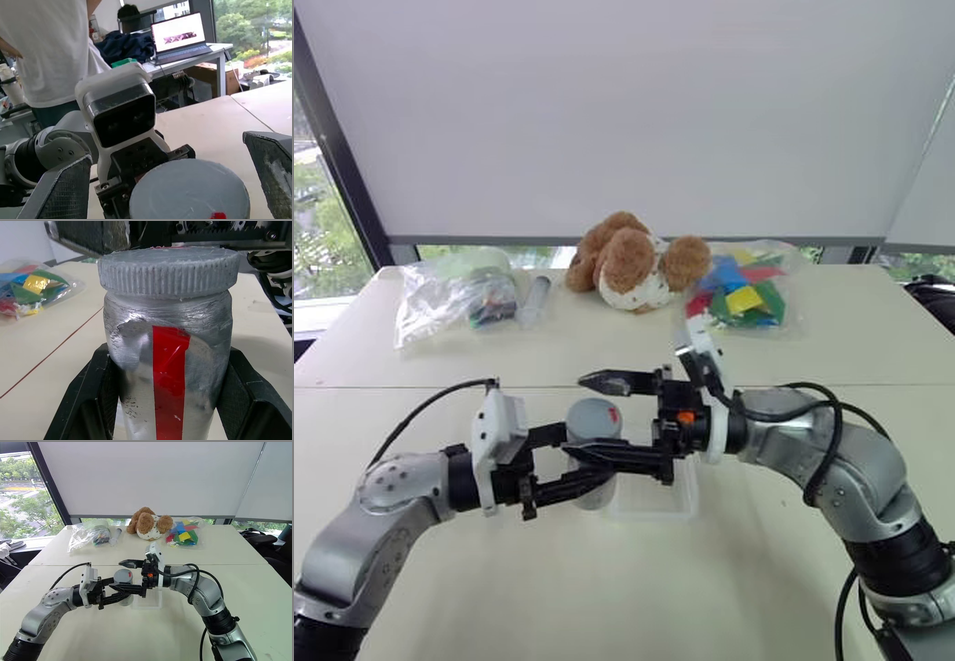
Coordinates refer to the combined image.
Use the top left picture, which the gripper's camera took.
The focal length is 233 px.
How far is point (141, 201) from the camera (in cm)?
8.4
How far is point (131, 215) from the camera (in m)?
0.08
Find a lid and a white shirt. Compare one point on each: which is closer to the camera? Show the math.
Lid: at (187, 203), depth ≈ 7.9 cm
White shirt: at (32, 53), depth ≈ 91.5 cm
Depths: 7.9 < 91.5
Answer: lid
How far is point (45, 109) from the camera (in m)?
1.00
